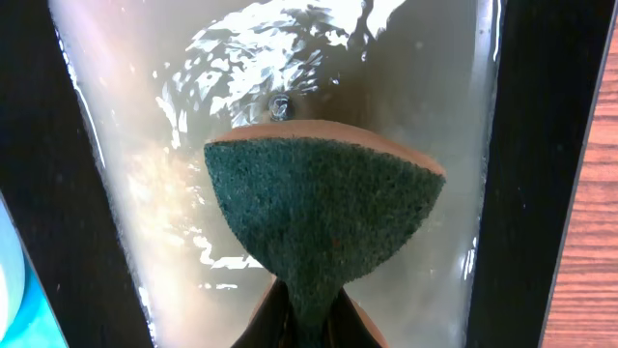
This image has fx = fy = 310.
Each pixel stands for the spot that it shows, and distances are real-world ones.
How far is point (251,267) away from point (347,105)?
92 millimetres.
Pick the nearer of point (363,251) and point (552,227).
Point (363,251).
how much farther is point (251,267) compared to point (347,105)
30 millimetres.
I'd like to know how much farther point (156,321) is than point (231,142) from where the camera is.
96 millimetres.
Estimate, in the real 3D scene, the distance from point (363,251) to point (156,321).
151 millimetres.
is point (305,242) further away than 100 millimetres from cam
No.
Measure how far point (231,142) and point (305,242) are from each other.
30 millimetres.
